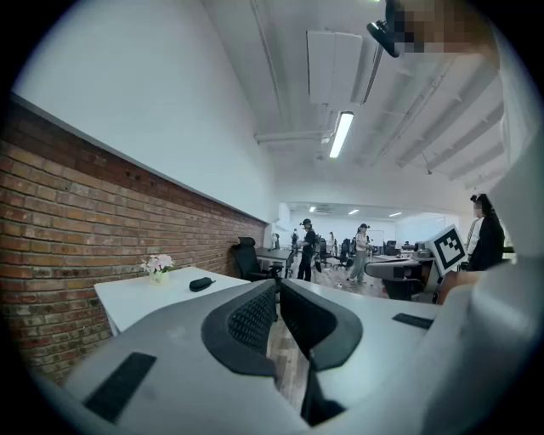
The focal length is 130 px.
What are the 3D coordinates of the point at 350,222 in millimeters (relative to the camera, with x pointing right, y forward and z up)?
(2973, 4602, -208)

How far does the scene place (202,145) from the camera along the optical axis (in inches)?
38.86

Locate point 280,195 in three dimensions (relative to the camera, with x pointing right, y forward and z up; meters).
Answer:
(0.169, 3.773, 0.624)

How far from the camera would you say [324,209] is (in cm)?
490.6

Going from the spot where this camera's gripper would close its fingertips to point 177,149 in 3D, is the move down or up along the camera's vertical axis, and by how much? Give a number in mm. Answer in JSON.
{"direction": "up", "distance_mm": 539}

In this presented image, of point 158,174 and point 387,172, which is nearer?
point 158,174

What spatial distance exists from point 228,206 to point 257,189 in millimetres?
993

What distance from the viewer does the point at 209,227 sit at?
137.2 centimetres

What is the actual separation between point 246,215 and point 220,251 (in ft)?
3.019

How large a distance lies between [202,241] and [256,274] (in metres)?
0.747

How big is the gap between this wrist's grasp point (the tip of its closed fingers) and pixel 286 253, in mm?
2679

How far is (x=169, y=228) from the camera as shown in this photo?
87.1 cm

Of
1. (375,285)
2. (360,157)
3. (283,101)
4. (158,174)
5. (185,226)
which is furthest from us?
(360,157)

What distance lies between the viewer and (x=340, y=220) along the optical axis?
4.716 metres

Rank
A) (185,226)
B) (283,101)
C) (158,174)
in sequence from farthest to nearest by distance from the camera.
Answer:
(283,101) > (185,226) > (158,174)

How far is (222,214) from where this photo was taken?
162.1 cm

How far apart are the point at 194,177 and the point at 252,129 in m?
1.671

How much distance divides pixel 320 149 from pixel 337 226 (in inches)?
122.04

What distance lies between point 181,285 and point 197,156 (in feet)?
3.259

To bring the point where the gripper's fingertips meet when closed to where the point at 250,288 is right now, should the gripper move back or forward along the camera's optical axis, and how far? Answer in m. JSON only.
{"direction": "back", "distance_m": 0.020}

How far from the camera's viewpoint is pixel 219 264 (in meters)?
1.563

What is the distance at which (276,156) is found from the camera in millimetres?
3324

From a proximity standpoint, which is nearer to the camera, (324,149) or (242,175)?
(242,175)

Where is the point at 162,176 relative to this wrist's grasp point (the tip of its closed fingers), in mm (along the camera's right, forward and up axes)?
(-780, 596, 335)

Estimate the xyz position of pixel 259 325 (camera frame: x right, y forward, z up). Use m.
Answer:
(-0.011, 0.077, -0.080)

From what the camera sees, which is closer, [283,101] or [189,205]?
[189,205]

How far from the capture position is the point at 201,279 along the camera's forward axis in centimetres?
68.7
